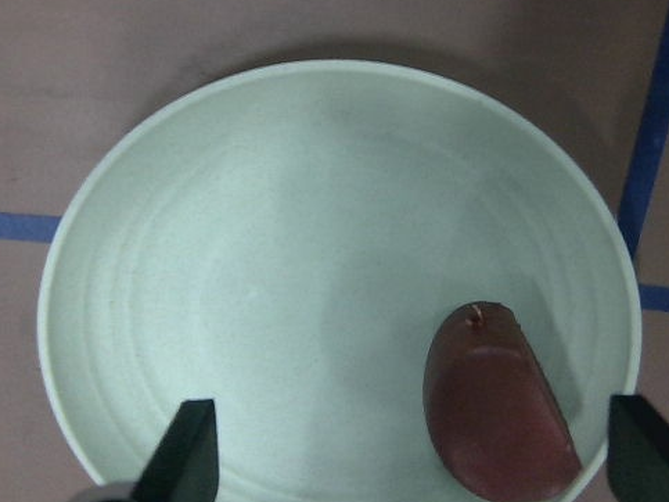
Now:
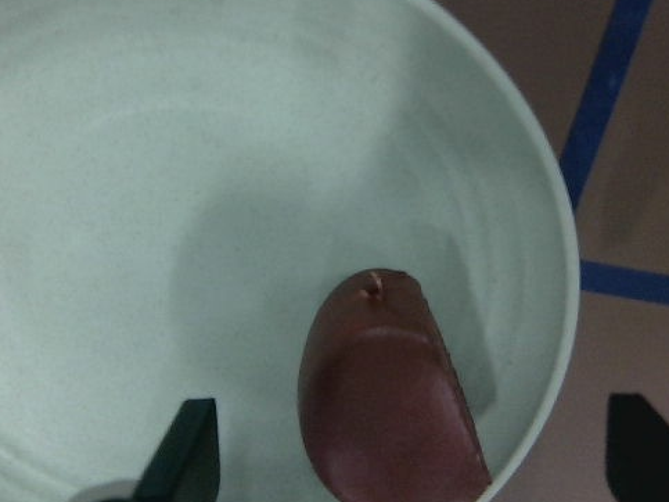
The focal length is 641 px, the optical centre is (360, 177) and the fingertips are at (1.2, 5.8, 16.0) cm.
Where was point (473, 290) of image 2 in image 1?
[556, 315]
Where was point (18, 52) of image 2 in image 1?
[211, 162]
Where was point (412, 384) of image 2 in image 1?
[511, 390]
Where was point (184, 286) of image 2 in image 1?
[331, 323]
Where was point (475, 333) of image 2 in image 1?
[561, 349]
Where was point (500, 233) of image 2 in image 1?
[574, 268]
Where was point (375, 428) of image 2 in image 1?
[485, 425]
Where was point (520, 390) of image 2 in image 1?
[602, 393]
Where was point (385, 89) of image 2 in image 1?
[473, 164]
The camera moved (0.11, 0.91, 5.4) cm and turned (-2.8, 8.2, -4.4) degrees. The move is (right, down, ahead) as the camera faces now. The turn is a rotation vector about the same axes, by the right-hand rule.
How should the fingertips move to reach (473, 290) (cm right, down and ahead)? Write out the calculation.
Match in image 1: (556, 315)
Lens distortion: small
Corrected for the turn = (556, 315) rotated by (2.8, -8.2, 4.4) degrees = (449, 289)
Shift in x = 449 - 473 = -24 px
Pixels from centre = 449 - 360 = 89 px
Depth = (focal length · move right - pixels from centre · move ahead) / shift = (641 · 0.11 - 89 · 5.4) / (-24) = (70.51 - 480.6) / (-24) = -410.09 / (-24) = 17.1 cm
Right of the camera = (x - centre x) · depth / focal length = (473 - 360) · 17.1 / 641 = 3.0 cm
Down from the camera = (y - centre y) · depth / focal length = (290 - 177) · 17.1 / 641 = 3.0 cm
Offset = (right, down, depth) - fingertips = (3.0, 3.0, 17.1) - (1.2, 5.8, 16.0) = (1.8, -2.8, 1.1) cm
Is that point where the fingertips would close? no
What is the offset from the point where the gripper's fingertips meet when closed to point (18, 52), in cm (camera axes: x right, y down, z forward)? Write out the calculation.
Match in image 1: (211, 162)
Lens distortion: small
Corrected for the turn = (211, 162) rotated by (2.8, -8.2, 4.4) degrees = (113, 114)
Shift in x = 113 - 18 = 95 px
Pixels from centre = 113 - 360 = -247 px
Depth = (focal length · move right - pixels from centre · move ahead) / shift = (641 · 0.11 - (-247) · 5.4) / 95 = (70.51 - (-1333.8)) / 95 = 1404.31 / 95 = 14.8 cm
Right of the camera = (x - centre x) · depth / focal length = (18 - 360) · 14.8 / 641 = -7.9 cm
Down from the camera = (y - centre y) · depth / focal length = (52 - 177) · 14.8 / 641 = -2.9 cm
Offset = (right, down, depth) - fingertips = (-7.9, -2.9, 14.8) - (1.2, 5.8, 16.0) = (-9.1, -8.7, -1.2) cm
Is that point where the fingertips would close? no
